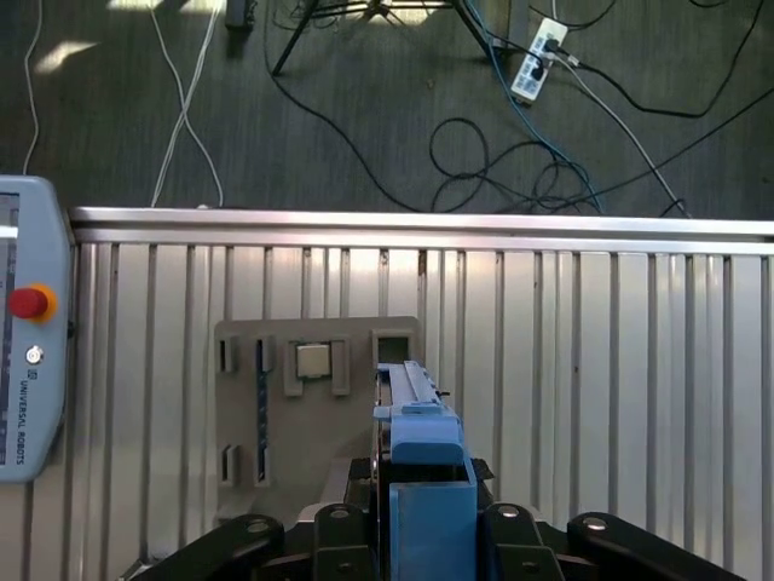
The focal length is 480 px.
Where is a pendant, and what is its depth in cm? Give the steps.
Pixel: (30, 327)
Edges: (36, 177), (36, 476)
Span in pixels = 476 - 177 = 299 px
Physical span ≈ 28.9 cm
Distance from the camera = focal length * physical span / span in pixels = 480 * 28.9 / 299 = 46.4 cm
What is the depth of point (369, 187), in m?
1.346
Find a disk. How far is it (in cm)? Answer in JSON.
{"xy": [426, 441], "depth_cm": 12.4}
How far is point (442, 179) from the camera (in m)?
1.348
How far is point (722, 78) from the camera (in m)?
1.362
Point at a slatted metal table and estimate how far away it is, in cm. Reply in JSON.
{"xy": [604, 398], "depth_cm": 49.3}
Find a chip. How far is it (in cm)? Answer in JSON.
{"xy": [312, 360], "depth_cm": 47.3}
